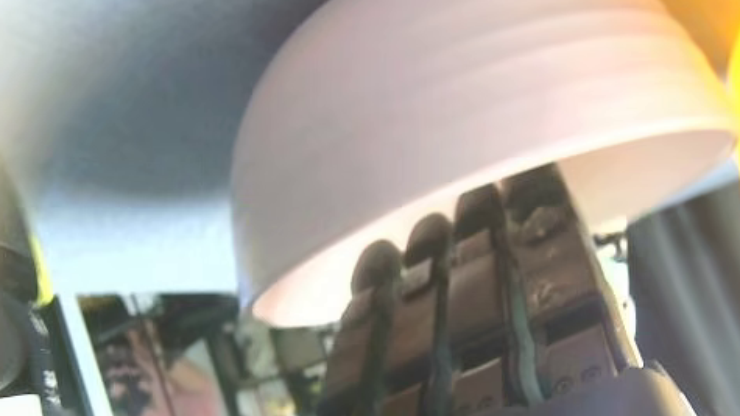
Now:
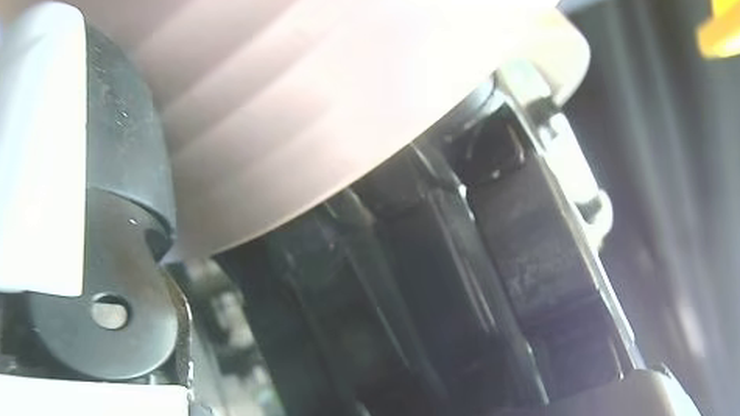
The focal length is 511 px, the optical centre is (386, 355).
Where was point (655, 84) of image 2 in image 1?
[706, 282]
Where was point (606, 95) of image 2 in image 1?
[659, 291]
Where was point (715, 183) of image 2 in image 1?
out of view
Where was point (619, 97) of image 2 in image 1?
[672, 293]
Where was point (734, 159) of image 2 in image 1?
out of view
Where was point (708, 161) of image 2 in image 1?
out of view
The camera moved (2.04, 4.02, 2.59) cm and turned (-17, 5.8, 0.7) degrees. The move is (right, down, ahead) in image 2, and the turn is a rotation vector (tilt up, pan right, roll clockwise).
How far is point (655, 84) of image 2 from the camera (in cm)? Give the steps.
Match in image 1: (706, 282)
Lens distortion: small
With the camera's turn undone = (706, 282) rotated by (17, -5.8, -0.7) degrees = (661, 121)
Shift in y = 121 - 84 = 37 px
Pixels from centre = 121 - 355 = -234 px
Depth = (focal length * move down - pixels from centre * move ahead) / shift = (511 * 4.02 - (-234) * 2.59) / 37 = (2054.22 - (-606.06)) / 37 = 2660.28 / 37 = 71.9 cm
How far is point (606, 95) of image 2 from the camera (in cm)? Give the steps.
Match in image 1: (659, 291)
Lens distortion: small
With the camera's turn undone = (659, 291) rotated by (17, -5.8, -0.7) degrees = (614, 130)
Shift in y = 130 - 95 = 35 px
Pixels from centre = 130 - 355 = -225 px
Depth = (focal length * move down - pixels from centre * move ahead) / shift = (511 * 4.02 - (-225) * 2.59) / 35 = (2054.22 - (-582.75)) / 35 = 2636.97 / 35 = 75.3 cm
